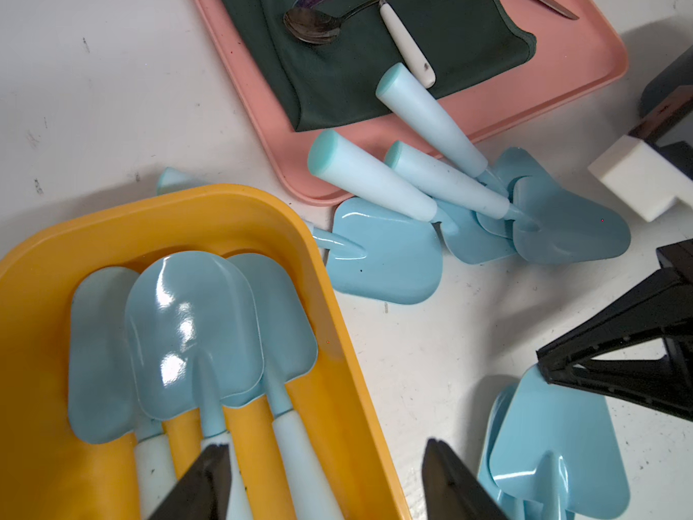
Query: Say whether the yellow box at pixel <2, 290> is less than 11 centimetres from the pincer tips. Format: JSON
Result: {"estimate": false}
